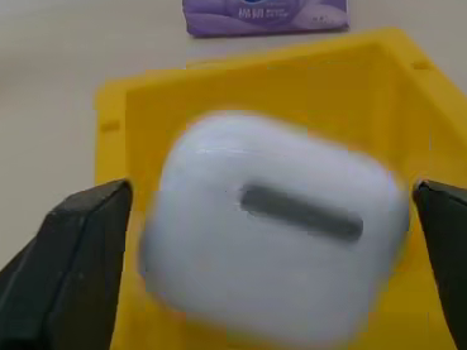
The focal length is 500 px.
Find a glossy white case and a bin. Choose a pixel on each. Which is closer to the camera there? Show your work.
Glossy white case: at (273, 228), depth: about 9.6 cm
Bin: at (454, 139), depth: about 14.1 cm
Comparison: 9.6 < 14.1
Answer: glossy white case
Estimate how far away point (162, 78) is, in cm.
18.2
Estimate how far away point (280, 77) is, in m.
0.188
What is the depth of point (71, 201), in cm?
9.2
